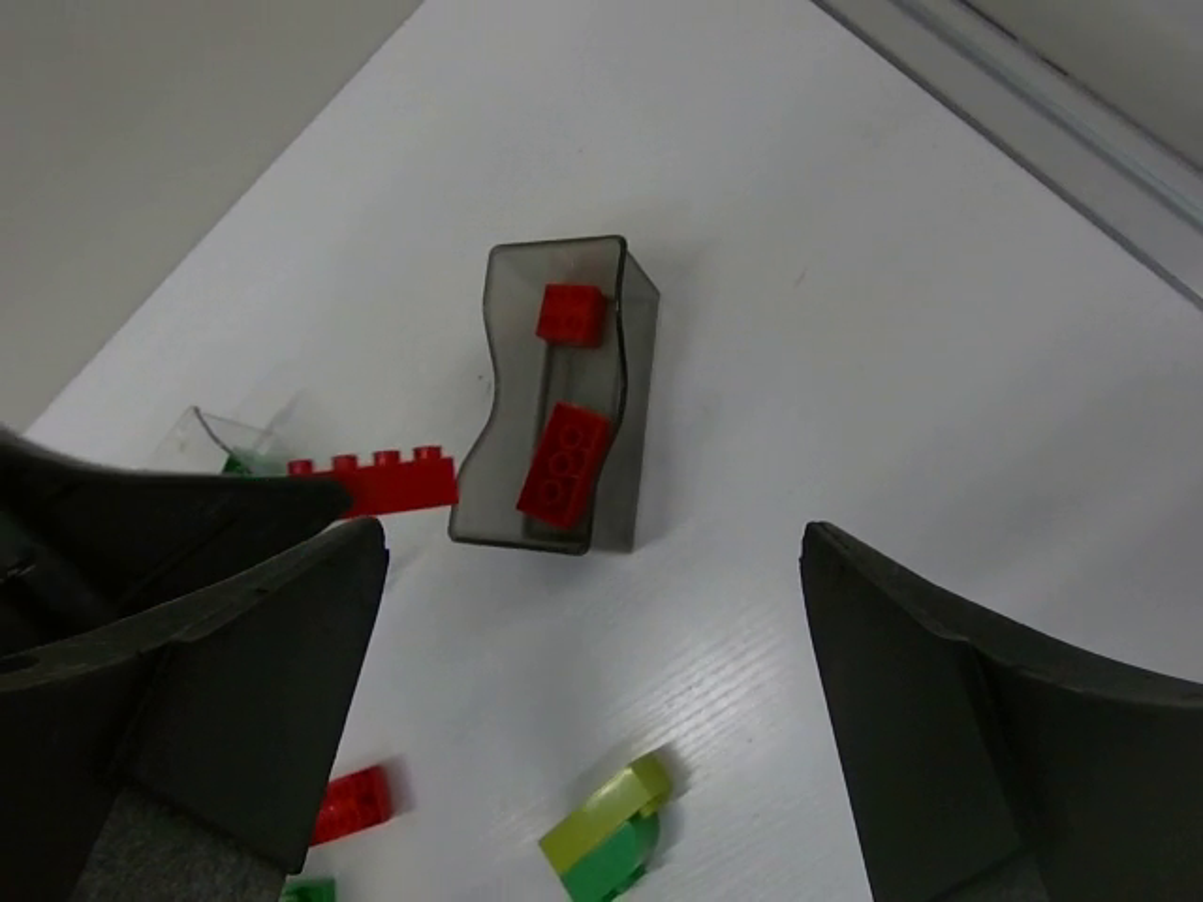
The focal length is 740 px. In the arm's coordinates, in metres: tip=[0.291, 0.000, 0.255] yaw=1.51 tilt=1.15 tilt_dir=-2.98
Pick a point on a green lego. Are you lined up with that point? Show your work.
Green lego: at (611, 869)
Where the gripper would land if lowered vertically: (819, 585)
Gap right in the image ≈ -0.096 m
Gap up in the image ≈ -0.132 m
Image right, in the arm's axes = (cos(yaw), sin(yaw)) = (cos(1.51), sin(1.51)) = (0.061, 0.998)
Image up, in the arm's axes = (-sin(yaw), cos(yaw)) = (-0.998, 0.061)
Move = gap right · image right + gap up · image up = -0.096 · (0.061, 0.998) + (-0.132) · (-0.998, 0.061) = (0.126, -0.104) m
New position = tip + move = (0.291, 0.000) + (0.126, -0.104) = (0.417, -0.104) m
Length of the move = √(0.126² + (-0.104)²) = 0.163 m
Lined up (within 0.02 m)? 0.163 ≥ 0.02, so no
